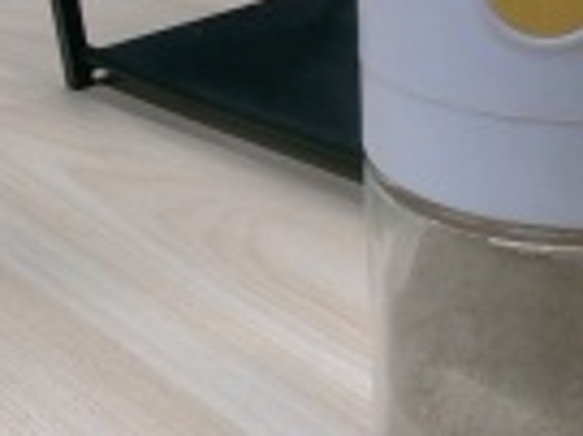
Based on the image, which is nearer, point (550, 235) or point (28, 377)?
point (550, 235)

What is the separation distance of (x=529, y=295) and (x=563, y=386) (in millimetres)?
17

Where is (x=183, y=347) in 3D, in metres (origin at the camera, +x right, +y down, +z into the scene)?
(-0.029, 0.034, 0.253)

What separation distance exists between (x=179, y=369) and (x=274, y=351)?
25 millimetres

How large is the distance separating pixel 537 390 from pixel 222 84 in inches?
10.88

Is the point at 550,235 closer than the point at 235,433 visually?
Yes

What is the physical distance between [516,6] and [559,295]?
44 mm

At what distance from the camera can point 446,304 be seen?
0.489ft

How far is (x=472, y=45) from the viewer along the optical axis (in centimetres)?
12.8

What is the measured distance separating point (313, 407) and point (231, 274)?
0.07m

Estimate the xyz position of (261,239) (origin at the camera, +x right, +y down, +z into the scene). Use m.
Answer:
(-0.010, 0.007, 0.303)

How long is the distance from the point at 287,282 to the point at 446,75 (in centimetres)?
15.5

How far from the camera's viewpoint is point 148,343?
0.26 meters

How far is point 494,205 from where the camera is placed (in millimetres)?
137

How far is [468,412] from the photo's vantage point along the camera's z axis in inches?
6.15

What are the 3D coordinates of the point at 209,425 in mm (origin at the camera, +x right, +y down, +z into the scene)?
(-20, 49, 225)

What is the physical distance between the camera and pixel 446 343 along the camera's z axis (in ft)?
0.50

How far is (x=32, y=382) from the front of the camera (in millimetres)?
243

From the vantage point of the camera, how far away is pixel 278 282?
0.919ft

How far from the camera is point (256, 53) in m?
0.44
